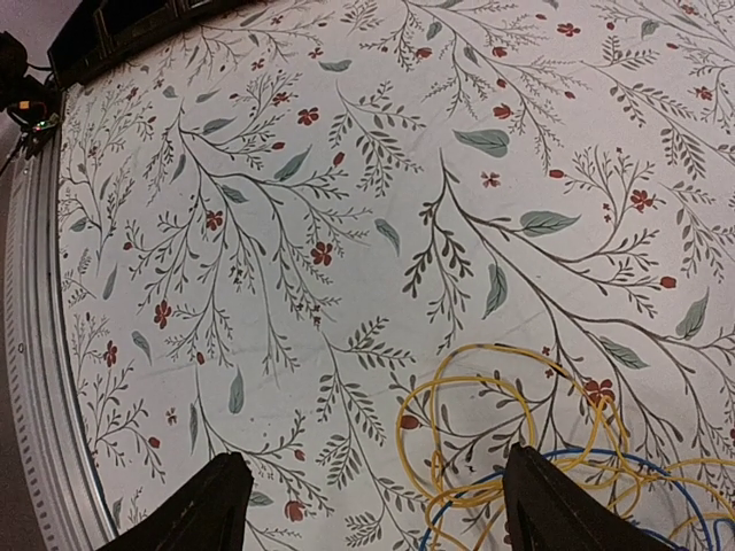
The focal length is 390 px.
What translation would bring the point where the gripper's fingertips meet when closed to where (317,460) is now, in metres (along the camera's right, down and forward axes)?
(-0.028, 0.045, 0.092)

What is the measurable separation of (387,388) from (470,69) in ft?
0.671

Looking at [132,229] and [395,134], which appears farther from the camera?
[132,229]

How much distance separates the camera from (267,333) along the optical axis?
214 millimetres

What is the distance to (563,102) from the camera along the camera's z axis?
0.671 ft

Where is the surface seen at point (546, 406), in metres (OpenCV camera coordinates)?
(0.083, 0.063, 0.163)

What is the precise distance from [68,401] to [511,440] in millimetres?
330

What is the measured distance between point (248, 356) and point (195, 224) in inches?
4.14

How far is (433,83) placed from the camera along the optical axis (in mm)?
234

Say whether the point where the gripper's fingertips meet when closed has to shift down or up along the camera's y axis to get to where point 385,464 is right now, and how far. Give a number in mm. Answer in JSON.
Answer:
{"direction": "down", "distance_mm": 41}

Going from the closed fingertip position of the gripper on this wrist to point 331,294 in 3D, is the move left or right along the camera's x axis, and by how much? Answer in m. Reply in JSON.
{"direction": "left", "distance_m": 0.022}

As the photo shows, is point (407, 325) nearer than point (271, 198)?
Yes

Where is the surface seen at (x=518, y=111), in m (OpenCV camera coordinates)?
(0.090, -0.097, 0.211)

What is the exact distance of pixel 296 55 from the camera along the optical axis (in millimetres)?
280

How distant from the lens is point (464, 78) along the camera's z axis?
0.228 meters

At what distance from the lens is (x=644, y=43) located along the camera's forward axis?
0.656 feet

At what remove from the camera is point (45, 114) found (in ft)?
1.297

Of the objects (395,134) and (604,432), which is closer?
(604,432)

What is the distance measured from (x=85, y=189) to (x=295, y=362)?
303 mm

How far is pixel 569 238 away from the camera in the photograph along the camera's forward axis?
0.182 meters

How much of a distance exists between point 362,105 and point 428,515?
0.803 ft

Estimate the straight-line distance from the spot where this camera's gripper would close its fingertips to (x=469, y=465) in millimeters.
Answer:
93

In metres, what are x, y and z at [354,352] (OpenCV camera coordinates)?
(-0.008, 0.041, 0.197)

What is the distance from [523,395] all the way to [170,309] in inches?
8.66

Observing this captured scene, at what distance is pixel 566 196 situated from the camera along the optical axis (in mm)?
189
